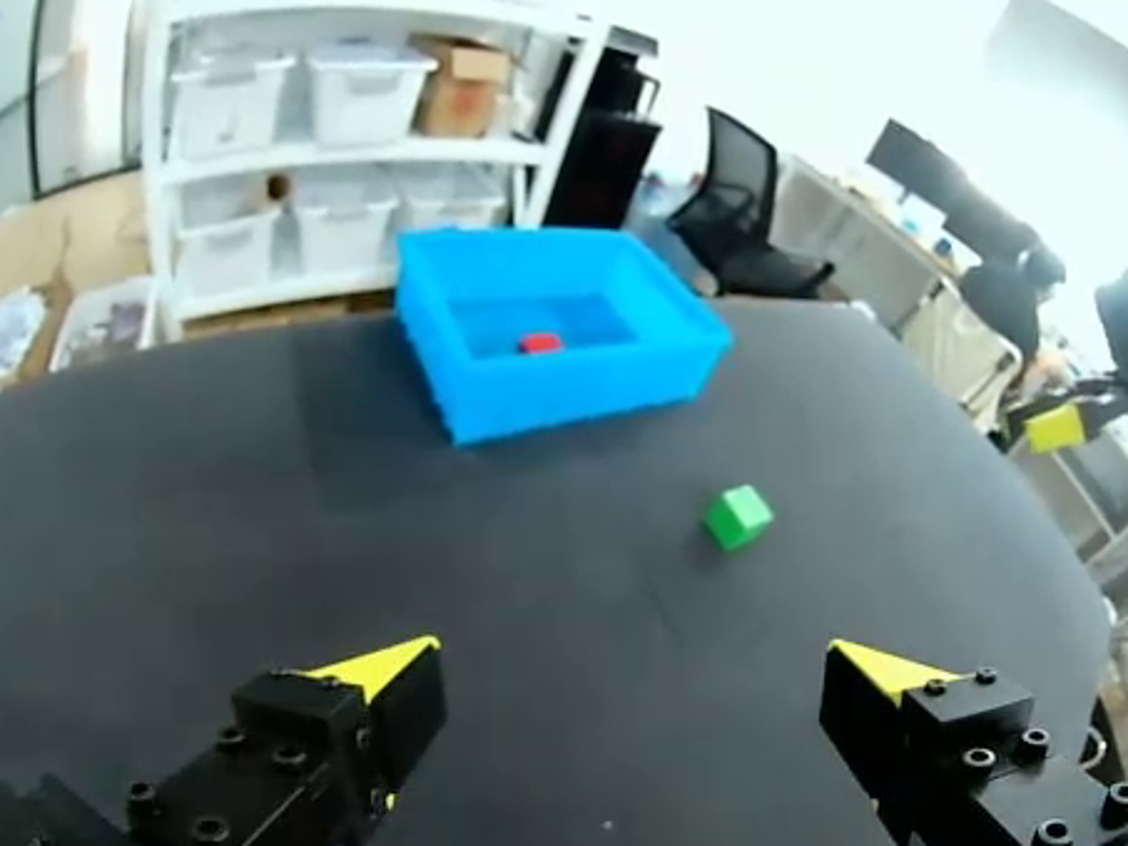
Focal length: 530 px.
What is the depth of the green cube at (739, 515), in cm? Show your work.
Actual span ≈ 4.3 cm
Endpoints: (712, 534), (764, 499)
Apparent span = √((764 - 712)² + (534 - 499)²) = 63 px
Depth = focal length × actual span / apparent span = 530 × 4.3 / 63 = 36.2 cm
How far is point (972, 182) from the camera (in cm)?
225.7
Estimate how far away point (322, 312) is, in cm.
130.0
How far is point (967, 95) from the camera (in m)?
2.311
